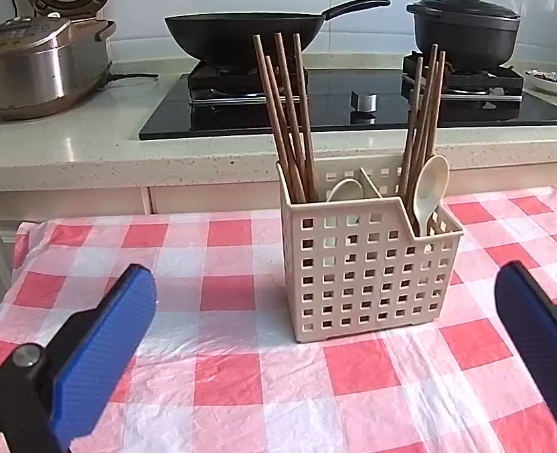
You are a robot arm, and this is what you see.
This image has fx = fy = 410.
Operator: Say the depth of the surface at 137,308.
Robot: 4.5 inches
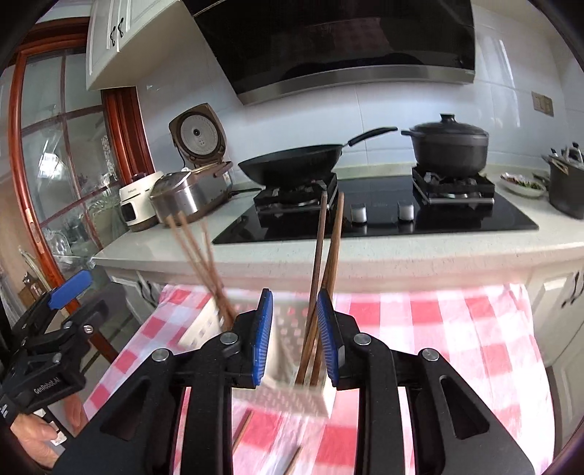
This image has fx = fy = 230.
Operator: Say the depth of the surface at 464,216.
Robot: 15.7 inches
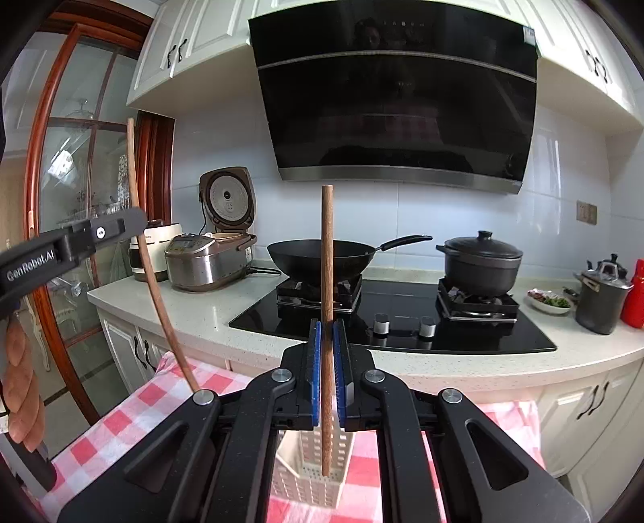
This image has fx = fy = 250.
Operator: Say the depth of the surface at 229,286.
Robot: 33.4 inches
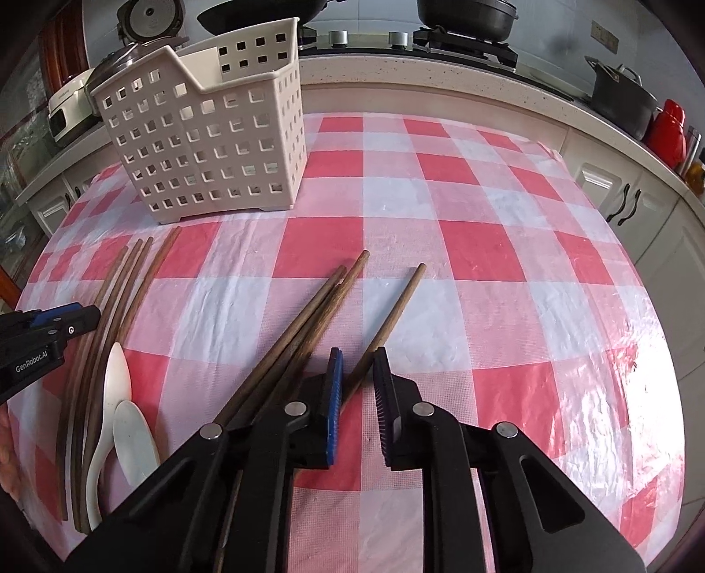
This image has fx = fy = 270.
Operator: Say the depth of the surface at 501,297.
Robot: 6.1 inches
